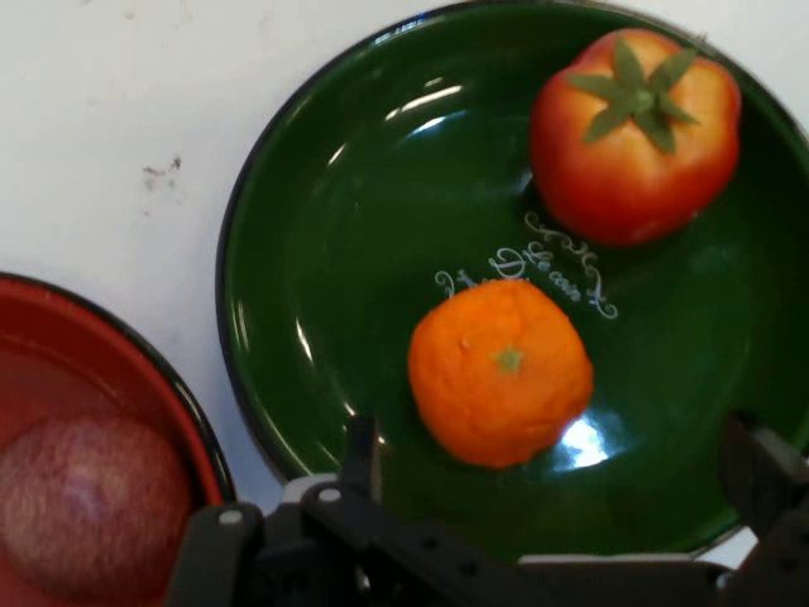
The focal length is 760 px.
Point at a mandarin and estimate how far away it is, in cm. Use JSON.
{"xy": [499, 372], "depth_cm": 24.3}
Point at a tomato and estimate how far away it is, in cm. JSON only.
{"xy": [633, 135], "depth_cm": 25.4}
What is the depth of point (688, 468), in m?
0.269
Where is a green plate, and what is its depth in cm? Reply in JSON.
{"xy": [341, 252], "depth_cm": 31.4}
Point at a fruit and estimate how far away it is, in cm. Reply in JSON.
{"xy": [90, 507], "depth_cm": 23.6}
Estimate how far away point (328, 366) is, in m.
0.298
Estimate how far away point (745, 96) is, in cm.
28.6
